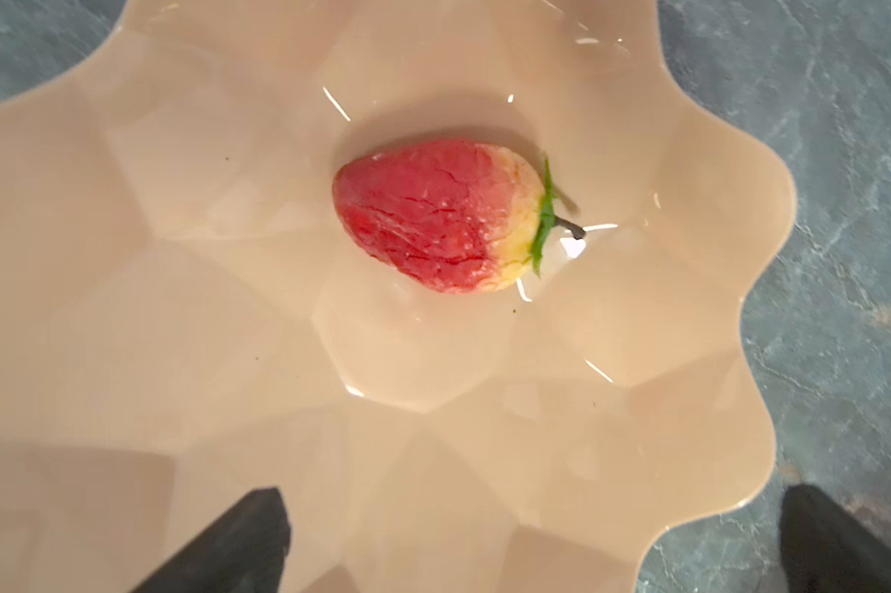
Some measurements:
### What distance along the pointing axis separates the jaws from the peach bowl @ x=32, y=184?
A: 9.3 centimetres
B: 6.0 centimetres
B: 6.0 centimetres

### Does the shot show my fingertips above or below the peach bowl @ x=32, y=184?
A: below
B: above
A: below

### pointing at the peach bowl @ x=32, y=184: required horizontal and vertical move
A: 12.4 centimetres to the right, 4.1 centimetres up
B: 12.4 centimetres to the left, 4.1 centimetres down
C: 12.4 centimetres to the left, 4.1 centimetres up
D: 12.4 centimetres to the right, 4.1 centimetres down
C: 12.4 centimetres to the left, 4.1 centimetres up

